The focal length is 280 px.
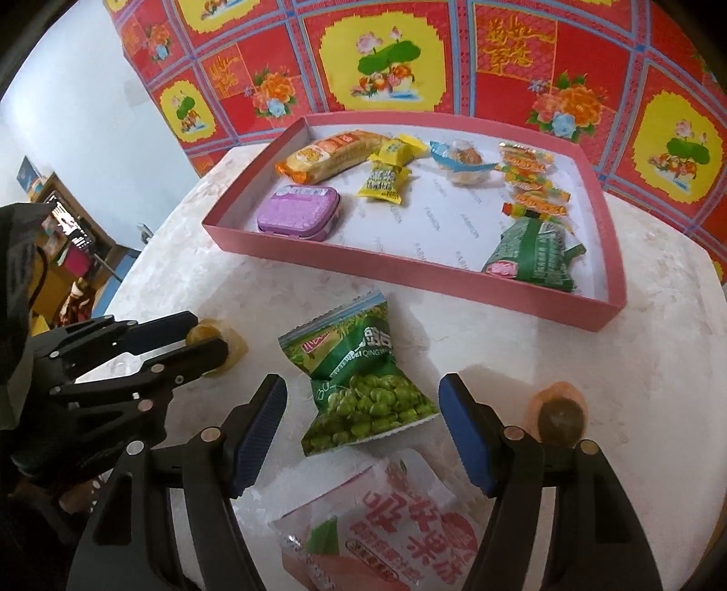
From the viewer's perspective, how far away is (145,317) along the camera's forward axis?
188 millimetres

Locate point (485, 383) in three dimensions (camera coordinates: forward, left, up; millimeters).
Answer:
(127, -61, -39)

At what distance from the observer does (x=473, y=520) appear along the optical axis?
86 millimetres

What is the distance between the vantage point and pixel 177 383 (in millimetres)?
114

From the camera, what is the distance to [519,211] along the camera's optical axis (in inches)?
5.78

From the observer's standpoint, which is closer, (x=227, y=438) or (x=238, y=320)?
(x=227, y=438)

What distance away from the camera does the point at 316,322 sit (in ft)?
0.434

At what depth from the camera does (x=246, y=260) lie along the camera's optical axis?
194 millimetres

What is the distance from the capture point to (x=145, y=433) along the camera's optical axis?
0.075 meters

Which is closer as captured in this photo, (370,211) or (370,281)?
(370,281)

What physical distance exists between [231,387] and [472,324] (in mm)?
143

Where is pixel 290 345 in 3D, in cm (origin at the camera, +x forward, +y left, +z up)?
(12.7, 3.5, -1.9)

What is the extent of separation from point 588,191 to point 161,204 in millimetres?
851

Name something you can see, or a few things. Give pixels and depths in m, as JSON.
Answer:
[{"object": "pink tray", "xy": [409, 273], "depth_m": 0.144}, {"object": "purple tin", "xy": [298, 212], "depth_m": 0.182}, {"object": "brown wrapped sweet", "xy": [561, 414], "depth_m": 0.101}, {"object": "yellow wrapped snack", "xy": [236, 348], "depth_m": 0.154}, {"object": "pink-and-white packet", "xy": [386, 523], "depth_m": 0.081}, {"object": "green pea packet", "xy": [364, 387], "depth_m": 0.112}]

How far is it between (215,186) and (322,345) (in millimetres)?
256

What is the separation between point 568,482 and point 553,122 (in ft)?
0.847

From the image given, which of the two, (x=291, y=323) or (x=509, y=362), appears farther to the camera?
(x=291, y=323)

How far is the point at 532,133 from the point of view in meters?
0.180
